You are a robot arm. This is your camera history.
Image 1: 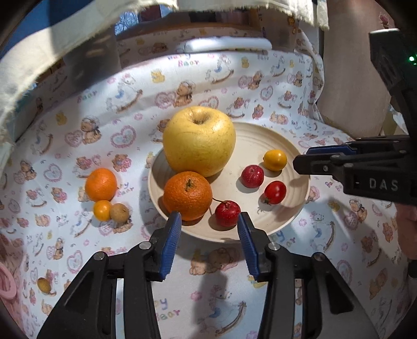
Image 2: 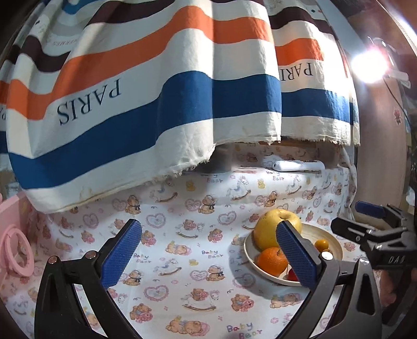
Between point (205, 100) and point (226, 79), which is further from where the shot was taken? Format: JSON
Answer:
{"estimate": "point (226, 79)"}
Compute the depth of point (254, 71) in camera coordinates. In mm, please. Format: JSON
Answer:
{"estimate_mm": 210}
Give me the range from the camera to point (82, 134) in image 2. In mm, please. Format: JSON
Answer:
{"estimate_mm": 188}
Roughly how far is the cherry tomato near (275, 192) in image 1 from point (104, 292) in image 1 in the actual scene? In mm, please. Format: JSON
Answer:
{"estimate_mm": 164}
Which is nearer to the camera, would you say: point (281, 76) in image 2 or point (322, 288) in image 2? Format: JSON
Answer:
{"estimate": "point (322, 288) in image 2"}
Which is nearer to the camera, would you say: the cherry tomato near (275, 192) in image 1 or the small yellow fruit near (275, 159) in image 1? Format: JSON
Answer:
{"estimate": "cherry tomato"}
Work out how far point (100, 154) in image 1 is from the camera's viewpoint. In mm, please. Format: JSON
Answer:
{"estimate_mm": 186}
